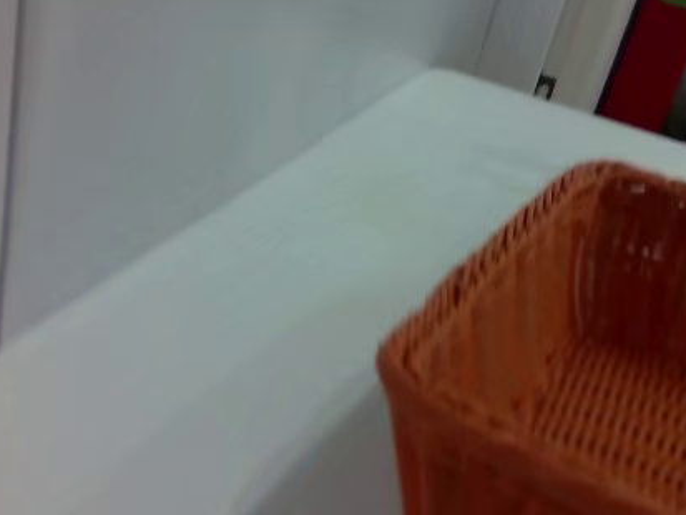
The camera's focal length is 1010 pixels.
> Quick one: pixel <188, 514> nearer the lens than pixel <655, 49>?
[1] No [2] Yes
2
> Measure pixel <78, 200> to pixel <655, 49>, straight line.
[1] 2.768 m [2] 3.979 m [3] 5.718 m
1
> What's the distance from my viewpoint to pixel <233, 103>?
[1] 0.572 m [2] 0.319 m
1
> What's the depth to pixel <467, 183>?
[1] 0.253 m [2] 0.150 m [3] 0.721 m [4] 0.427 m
3
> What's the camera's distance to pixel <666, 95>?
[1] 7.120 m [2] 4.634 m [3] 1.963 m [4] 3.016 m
4
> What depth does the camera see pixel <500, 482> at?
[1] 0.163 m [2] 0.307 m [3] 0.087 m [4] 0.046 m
2
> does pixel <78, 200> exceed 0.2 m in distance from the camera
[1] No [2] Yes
2
